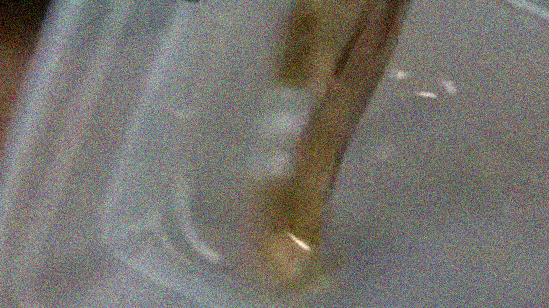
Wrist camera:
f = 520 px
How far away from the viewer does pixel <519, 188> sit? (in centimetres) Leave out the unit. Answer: 22.5
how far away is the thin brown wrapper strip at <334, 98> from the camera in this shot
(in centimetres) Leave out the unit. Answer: 23.0
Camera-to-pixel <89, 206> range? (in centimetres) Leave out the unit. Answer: 23.8
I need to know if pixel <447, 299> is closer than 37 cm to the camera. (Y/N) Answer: Y
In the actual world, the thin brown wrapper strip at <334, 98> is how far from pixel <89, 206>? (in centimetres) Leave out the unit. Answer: 12.0
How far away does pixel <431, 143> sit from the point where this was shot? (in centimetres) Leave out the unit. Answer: 22.8
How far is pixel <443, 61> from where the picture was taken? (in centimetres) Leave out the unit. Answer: 22.5
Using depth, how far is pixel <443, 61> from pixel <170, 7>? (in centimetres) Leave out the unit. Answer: 12.4
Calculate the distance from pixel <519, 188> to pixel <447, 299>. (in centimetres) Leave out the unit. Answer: 5.9
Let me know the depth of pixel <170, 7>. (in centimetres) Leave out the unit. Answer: 23.7
